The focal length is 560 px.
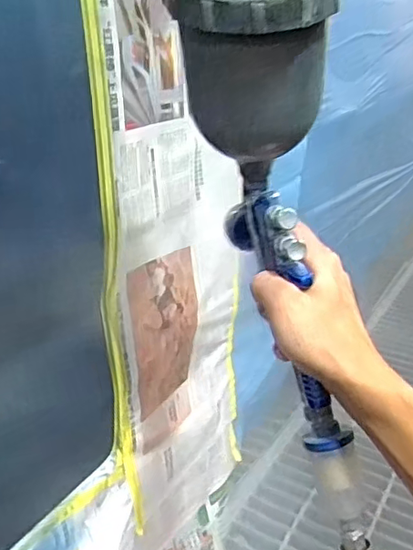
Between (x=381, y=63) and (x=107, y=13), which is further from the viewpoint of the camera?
(x=381, y=63)

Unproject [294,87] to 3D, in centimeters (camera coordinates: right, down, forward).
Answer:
(5.4, -11.4, 33.8)

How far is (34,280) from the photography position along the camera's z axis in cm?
57.8

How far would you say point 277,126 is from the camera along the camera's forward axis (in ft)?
1.151

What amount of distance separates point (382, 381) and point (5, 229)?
0.405m

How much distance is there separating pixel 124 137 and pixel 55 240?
0.415ft

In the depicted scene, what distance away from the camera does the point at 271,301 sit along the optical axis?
0.375m

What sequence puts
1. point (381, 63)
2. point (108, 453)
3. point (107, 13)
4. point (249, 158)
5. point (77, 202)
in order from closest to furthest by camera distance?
point (249, 158)
point (107, 13)
point (77, 202)
point (108, 453)
point (381, 63)

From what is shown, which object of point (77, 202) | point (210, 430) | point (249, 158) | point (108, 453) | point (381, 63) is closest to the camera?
point (249, 158)

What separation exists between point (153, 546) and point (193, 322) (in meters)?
0.345

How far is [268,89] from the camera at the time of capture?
0.334 meters

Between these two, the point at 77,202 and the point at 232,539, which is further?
the point at 232,539

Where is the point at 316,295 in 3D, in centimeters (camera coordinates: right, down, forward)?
(7.2, 1.3, 36.2)

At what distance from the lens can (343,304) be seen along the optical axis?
368 mm

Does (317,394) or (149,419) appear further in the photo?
(149,419)

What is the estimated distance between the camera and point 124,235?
1.968 ft

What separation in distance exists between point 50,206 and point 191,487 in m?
0.531

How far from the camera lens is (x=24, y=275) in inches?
22.75

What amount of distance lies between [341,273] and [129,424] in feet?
1.336

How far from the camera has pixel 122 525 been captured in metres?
0.712

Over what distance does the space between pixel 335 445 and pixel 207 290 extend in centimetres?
38.6

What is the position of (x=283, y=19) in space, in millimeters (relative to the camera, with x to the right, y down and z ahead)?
(41, -136, 293)

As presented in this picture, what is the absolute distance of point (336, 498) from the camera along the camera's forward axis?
39.0cm
